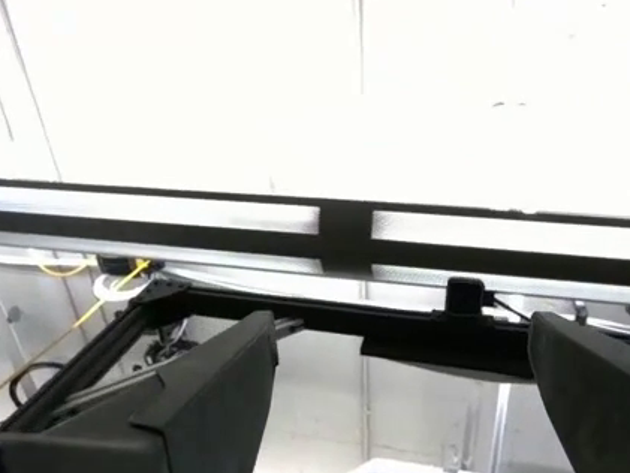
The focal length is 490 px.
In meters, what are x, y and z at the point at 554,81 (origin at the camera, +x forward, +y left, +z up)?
(1.526, -0.787, 0.510)

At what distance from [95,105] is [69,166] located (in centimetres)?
36.4

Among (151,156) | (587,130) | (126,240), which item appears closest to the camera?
(126,240)

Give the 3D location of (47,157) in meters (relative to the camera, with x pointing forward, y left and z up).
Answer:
(2.410, 1.243, 0.366)

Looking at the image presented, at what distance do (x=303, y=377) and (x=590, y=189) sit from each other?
5.345 feet

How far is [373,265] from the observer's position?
3.766ft

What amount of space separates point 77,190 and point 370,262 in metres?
0.828

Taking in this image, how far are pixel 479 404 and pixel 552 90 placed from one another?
140.9 cm

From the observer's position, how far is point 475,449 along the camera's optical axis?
227.6 centimetres

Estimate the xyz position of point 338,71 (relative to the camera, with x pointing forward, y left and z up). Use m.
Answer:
(1.765, -0.090, 0.596)

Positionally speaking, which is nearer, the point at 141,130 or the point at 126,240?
the point at 126,240

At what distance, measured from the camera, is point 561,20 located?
144.7cm

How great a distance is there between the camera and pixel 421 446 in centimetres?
243.7

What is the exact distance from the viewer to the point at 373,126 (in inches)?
71.19

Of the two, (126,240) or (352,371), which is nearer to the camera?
(126,240)

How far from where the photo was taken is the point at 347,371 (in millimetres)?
2401

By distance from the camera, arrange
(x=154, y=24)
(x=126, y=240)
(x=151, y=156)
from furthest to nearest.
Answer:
(x=151, y=156) > (x=154, y=24) > (x=126, y=240)

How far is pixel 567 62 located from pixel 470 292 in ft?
4.056

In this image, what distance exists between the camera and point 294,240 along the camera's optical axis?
119.0cm

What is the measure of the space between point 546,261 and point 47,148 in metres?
2.259

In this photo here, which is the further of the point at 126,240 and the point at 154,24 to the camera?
the point at 154,24

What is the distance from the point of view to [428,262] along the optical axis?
1.100 meters

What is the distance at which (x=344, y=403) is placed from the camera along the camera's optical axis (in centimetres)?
249.1
